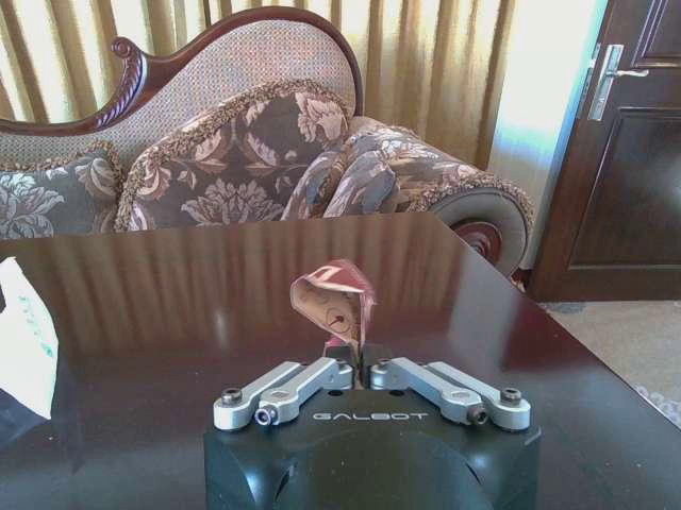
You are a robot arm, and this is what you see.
Let me know the depth of the spot at (276, 15).
approx. 141 centimeters

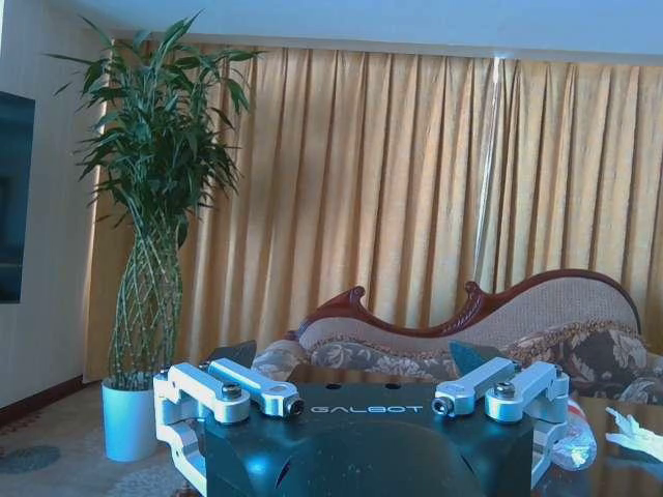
Let me know the depth of the spot at (601, 54).
approx. 237 centimeters

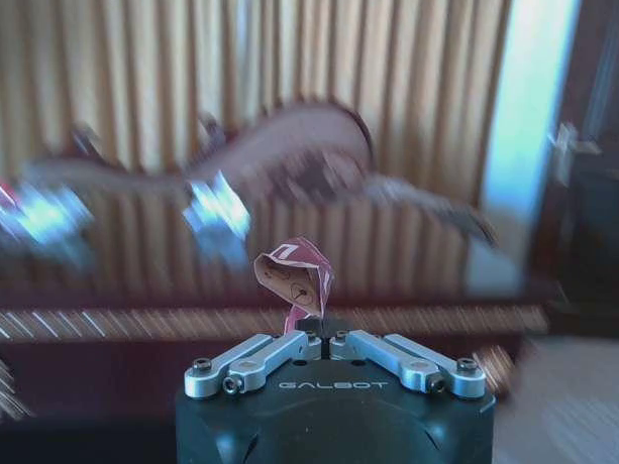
Let me know the depth of the spot at (405, 95).
approx. 252 centimeters

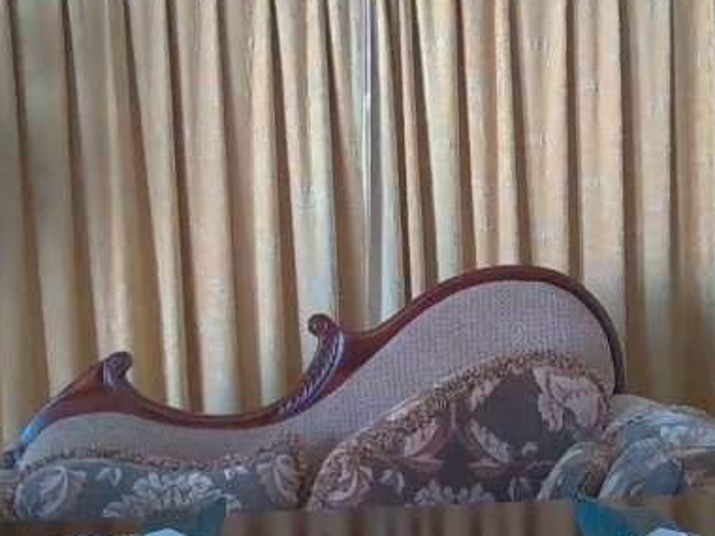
Let me know the depth of the sofa at (413, 414).
approx. 174 centimeters

